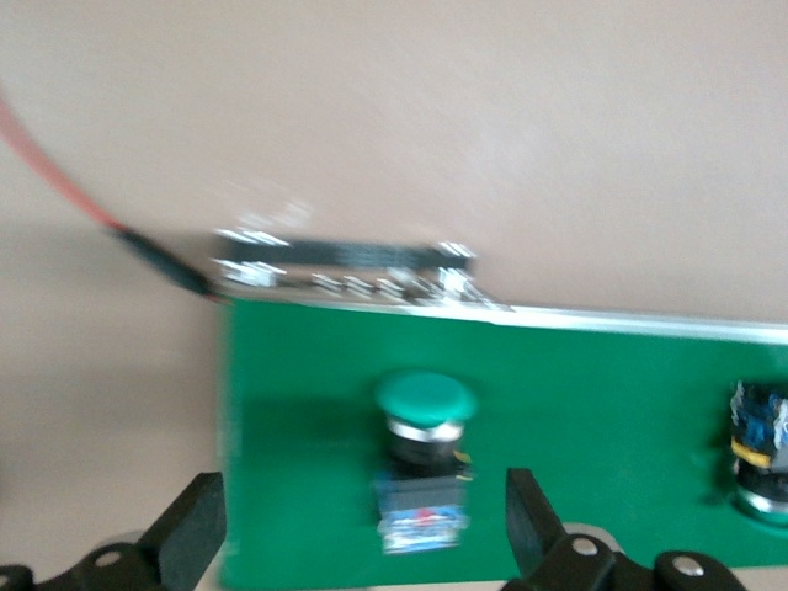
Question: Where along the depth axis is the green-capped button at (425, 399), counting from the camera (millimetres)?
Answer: The camera is 217 mm from the green-capped button at (425, 399).

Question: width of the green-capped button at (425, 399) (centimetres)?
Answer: I'd put it at 2.6 cm.

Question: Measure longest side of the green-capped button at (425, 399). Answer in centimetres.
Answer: 4.7 cm, roughly.

